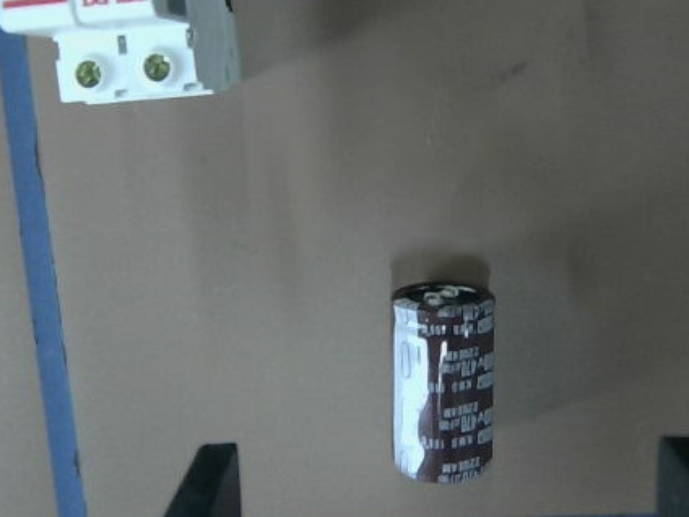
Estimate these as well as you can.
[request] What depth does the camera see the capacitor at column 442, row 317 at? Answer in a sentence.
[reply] The distance between the camera and the capacitor at column 442, row 317 comes out to 20.5 cm.
